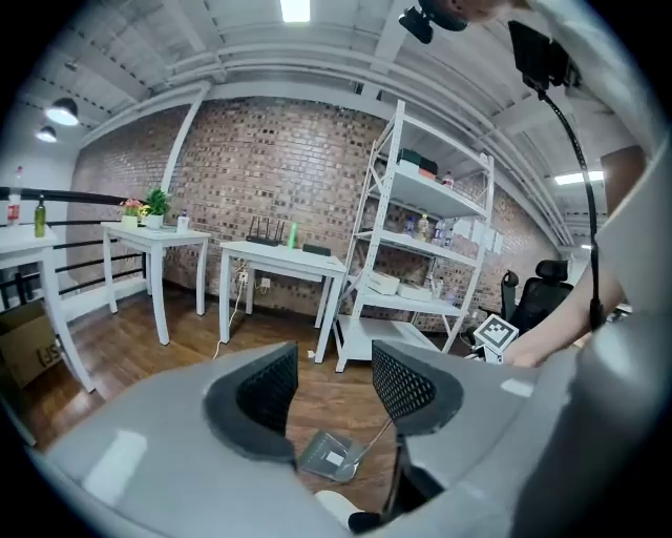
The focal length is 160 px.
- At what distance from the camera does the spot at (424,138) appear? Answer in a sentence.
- The distance between the lens and the spot at (424,138) is 36.1 in.
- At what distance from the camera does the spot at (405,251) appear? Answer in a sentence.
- The distance between the lens and the spot at (405,251) is 64.1 in.
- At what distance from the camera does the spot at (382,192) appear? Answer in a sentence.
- The distance between the lens and the spot at (382,192) is 34.2 in.
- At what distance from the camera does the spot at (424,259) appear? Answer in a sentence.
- The distance between the lens and the spot at (424,259) is 65.8 in.
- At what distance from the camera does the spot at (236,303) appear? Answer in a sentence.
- The distance between the lens and the spot at (236,303) is 53.3 in.
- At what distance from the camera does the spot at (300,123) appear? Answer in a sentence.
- The distance between the lens and the spot at (300,123) is 50.1 in.
